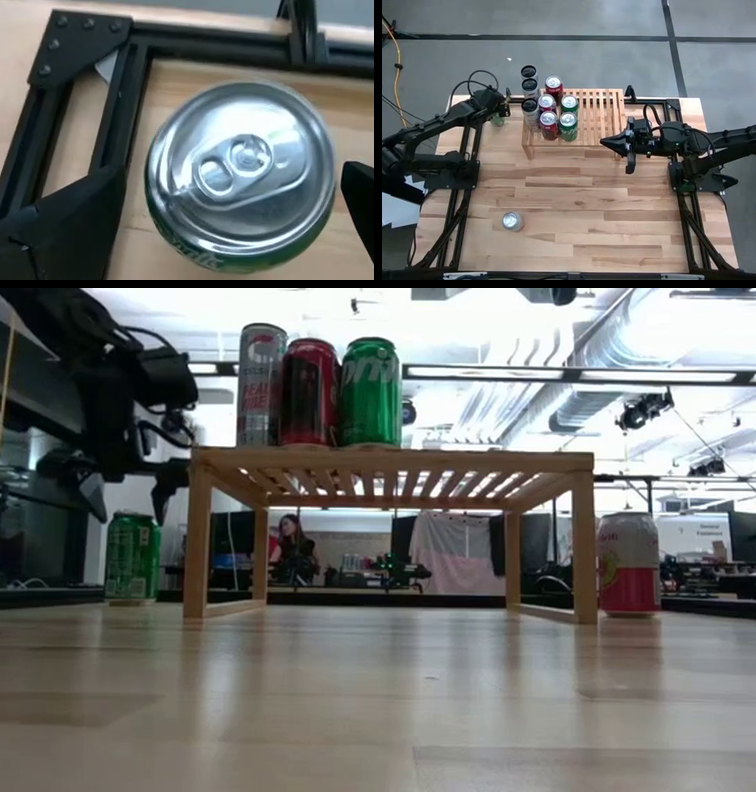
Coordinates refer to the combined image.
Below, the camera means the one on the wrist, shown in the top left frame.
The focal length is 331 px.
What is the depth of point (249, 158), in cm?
11.0
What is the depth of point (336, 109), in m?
0.23
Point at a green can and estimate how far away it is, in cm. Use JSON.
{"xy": [237, 177], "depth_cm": 10.7}
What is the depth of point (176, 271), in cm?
19.6
